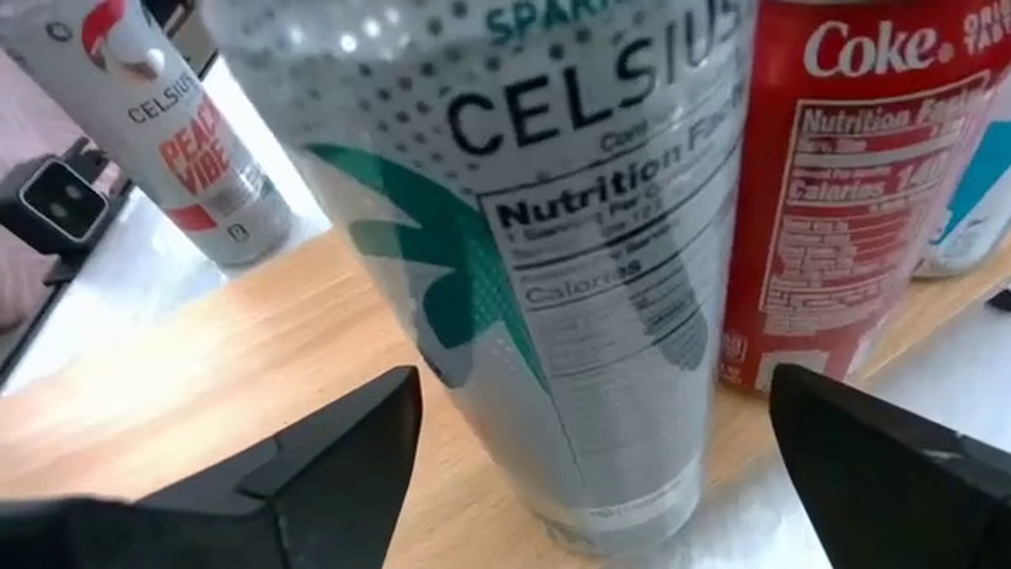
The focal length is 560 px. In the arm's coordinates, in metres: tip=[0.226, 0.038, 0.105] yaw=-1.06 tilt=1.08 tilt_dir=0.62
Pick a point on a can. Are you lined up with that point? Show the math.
Can: pixel (89, 45)
Where the gripper would land if it went straight down: (640, 563)
Gap right in the picture ≈ -0.198 m
Gap up in the picture ≈ 0.174 m
Picture right, in the arm's axes = (cos(yaw), sin(yaw)) = (cos(-1.06), sin(-1.06)) = (0.489, -0.872)
Picture up, in the arm's axes = (-sin(yaw), cos(yaw)) = (0.872, 0.489)
Move = gap right × picture right + gap up × picture up = -0.198 × (0.489, -0.872) + 0.174 × (0.872, 0.489) = (0.055, 0.258) m
Goal = tip + move = (0.226, 0.038) + (0.055, 0.258) = (0.281, 0.296) m
Distance to move = √(0.055² + 0.258²) = 0.264 m
Lined up (within 0.02 m)? 0.264 ≥ 0.02, so no
